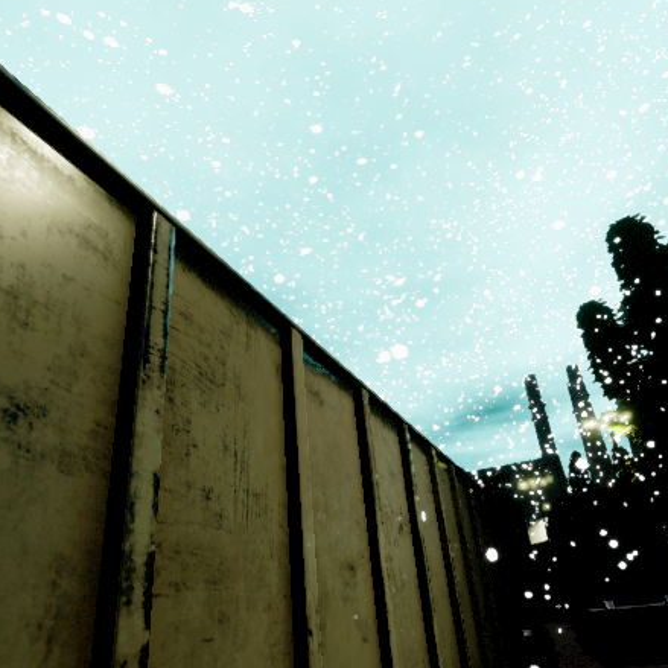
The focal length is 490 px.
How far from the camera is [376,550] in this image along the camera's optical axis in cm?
336

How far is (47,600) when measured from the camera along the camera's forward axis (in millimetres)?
1308

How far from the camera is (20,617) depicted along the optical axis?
1236 mm

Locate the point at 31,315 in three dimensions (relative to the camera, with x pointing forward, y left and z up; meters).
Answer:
(1.55, 0.91, 0.04)

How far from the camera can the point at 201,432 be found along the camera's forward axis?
6.88 feet

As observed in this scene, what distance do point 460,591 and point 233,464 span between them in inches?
181

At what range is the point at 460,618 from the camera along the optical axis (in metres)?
4.89

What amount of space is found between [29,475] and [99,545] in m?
0.31

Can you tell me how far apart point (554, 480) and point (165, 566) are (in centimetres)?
6472

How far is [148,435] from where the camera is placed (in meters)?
1.71

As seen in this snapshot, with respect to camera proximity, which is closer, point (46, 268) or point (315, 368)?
point (46, 268)

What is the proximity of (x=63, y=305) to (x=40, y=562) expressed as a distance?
0.79 metres

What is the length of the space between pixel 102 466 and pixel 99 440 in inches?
3.3

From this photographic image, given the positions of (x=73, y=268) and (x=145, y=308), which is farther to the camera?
(x=145, y=308)

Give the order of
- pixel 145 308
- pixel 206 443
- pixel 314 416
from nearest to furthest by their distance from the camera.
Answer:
1. pixel 145 308
2. pixel 206 443
3. pixel 314 416

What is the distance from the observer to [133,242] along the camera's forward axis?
208 centimetres

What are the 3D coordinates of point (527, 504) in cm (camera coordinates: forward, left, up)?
(5804, -2446, -2167)

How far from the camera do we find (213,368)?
232 centimetres

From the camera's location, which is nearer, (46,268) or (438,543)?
(46,268)

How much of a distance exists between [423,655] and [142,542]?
10.9 feet

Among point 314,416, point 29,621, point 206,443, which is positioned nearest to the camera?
point 29,621

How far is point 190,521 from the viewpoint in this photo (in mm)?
1878

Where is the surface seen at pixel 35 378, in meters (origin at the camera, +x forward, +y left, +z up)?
(1.49, 0.87, -0.14)
